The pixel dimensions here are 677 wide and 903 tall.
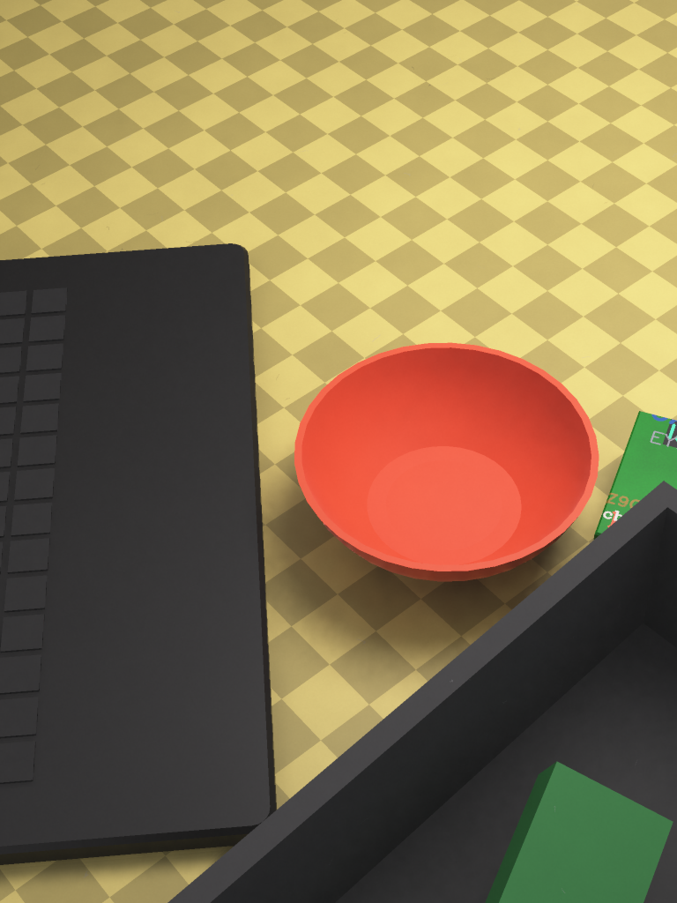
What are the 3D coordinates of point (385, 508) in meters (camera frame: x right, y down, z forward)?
(0.020, 0.024, 0.627)

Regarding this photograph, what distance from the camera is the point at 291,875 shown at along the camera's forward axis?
0.472 m

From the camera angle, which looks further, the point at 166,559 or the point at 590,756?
the point at 166,559

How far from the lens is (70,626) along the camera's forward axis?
58.3cm

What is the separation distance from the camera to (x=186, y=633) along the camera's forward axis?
1.899ft

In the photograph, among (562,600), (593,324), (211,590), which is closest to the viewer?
(562,600)

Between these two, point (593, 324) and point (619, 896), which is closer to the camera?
point (619, 896)

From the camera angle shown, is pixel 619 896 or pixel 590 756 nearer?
pixel 619 896

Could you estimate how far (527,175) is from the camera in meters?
0.777

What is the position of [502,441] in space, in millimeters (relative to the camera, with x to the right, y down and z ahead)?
(71, -4, 642)

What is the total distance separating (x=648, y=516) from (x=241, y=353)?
226 mm

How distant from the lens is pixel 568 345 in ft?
2.274

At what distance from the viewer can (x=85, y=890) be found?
52.3 cm

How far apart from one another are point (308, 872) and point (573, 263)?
0.360 m

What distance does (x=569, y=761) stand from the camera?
54.7 cm

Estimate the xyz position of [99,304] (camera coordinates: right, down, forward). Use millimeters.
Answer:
(-113, -69, 704)

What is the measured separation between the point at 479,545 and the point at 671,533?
0.097 m

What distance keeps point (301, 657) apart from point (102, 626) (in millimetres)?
79

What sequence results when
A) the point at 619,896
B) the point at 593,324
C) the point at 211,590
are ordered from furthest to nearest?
the point at 593,324, the point at 211,590, the point at 619,896

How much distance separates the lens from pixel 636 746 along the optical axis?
0.550 metres

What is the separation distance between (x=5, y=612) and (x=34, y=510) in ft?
0.168

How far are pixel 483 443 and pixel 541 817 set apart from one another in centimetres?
20.9

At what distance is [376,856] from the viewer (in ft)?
1.700
